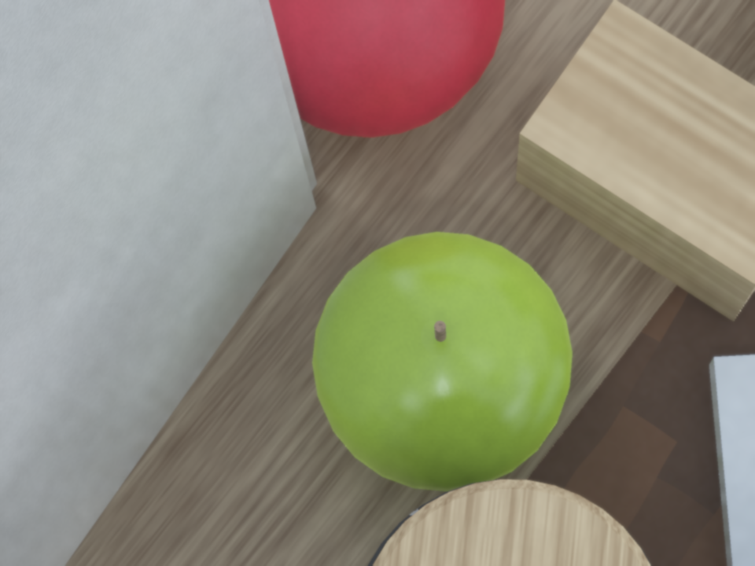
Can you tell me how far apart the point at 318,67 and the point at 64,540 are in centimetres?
12.6

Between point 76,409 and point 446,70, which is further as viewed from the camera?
point 446,70

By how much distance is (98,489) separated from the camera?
46.1 cm

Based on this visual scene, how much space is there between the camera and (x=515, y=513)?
359mm

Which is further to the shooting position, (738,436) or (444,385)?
(738,436)

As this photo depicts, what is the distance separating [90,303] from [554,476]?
5.87 inches

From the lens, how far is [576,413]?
478 millimetres

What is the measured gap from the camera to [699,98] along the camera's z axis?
45.4 centimetres

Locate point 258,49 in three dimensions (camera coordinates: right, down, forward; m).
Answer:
(-0.023, -0.045, 0.374)

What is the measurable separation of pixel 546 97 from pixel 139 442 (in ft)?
0.419

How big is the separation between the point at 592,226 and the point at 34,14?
0.237 meters

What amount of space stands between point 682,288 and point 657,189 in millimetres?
42

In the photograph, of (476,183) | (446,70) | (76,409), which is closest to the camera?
(76,409)

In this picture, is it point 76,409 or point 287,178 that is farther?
point 287,178

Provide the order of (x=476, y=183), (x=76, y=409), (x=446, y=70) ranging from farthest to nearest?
(x=476, y=183)
(x=446, y=70)
(x=76, y=409)

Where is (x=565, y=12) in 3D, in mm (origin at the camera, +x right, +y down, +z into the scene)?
(48, -69, 502)

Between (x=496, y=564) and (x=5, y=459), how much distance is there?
9.9 cm

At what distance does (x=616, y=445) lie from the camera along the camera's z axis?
0.477 meters

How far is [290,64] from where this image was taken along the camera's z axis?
1.469ft

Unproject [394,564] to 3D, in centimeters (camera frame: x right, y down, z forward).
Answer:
(0.3, 5.2, 35.7)

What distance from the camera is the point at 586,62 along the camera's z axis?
1.502 ft

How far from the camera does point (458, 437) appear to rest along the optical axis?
42.9cm

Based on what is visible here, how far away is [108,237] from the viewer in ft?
1.176
